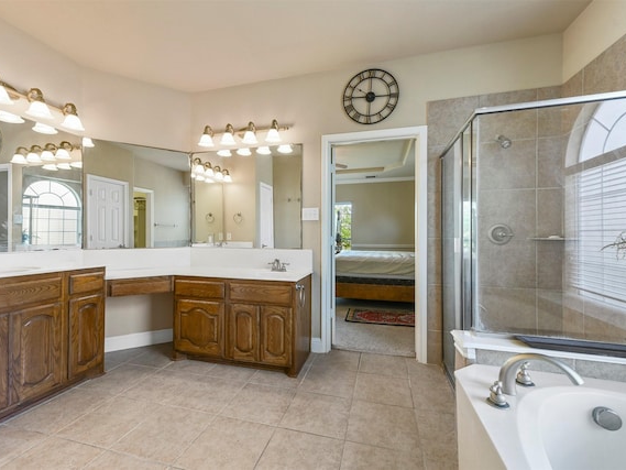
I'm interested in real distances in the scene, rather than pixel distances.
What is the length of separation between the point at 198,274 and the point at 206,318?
1.24 feet

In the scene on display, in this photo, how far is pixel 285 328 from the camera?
7.13 ft

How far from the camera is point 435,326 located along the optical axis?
2457 millimetres

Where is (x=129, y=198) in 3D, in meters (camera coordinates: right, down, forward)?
(-1.80, -0.36, 2.66)

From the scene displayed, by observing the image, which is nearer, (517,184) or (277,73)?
(517,184)

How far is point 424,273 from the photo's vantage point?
96.5 inches

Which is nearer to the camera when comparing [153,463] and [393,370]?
[153,463]

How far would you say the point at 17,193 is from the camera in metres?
2.02

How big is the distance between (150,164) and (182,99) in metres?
0.80

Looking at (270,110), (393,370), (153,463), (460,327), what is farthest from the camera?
(270,110)

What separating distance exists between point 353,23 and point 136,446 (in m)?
3.00

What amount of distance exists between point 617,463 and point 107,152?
379 centimetres

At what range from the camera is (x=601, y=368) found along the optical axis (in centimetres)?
124

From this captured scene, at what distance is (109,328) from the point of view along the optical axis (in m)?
2.62

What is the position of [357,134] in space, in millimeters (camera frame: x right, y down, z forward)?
(397, -918, 2549)

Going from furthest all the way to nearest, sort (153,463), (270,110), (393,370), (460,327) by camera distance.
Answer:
1. (270,110)
2. (393,370)
3. (460,327)
4. (153,463)

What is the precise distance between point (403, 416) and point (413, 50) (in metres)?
2.77

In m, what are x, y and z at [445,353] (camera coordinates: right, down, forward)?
(1.12, 1.01, 2.39)

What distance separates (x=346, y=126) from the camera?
2595 mm

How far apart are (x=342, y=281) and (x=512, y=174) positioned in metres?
2.53

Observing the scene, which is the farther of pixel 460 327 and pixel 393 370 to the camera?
pixel 393 370

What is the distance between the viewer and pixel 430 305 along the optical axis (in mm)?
2462

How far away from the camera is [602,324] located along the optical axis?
5.59 feet
